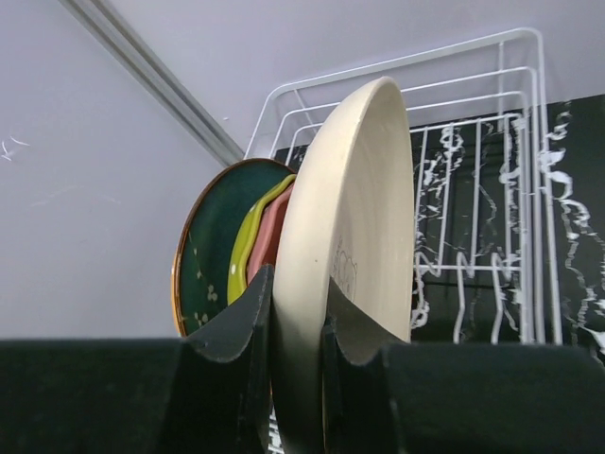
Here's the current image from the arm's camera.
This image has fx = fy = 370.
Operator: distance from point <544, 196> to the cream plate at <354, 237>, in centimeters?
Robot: About 27.9 centimetres apart.
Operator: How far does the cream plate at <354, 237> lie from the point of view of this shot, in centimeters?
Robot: Close to 20.8 centimetres.
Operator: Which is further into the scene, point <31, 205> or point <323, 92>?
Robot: Point <323, 92>, I'd say.
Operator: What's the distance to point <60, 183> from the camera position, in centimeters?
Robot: 39.1 centimetres.
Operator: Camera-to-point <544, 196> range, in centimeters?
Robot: Point <544, 196> sits about 37.7 centimetres away.
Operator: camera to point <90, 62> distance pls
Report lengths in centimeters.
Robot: 42.1 centimetres.
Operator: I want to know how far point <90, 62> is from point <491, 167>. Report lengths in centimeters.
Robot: Roughly 47.7 centimetres in a straight line.
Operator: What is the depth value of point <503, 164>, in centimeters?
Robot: The depth is 41.5 centimetres.
